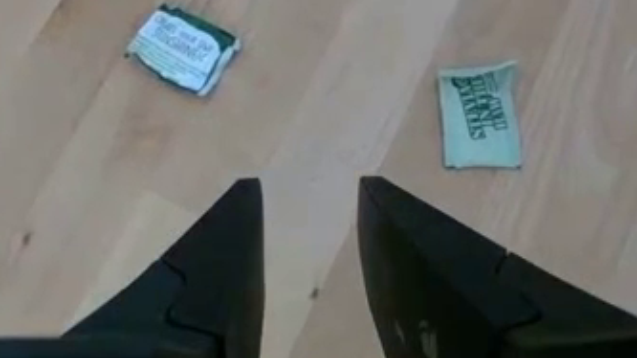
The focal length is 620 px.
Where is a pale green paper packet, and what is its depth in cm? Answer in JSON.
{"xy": [475, 89], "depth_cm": 29.3}
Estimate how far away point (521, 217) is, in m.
0.28
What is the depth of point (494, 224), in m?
0.28
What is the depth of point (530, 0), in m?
0.30
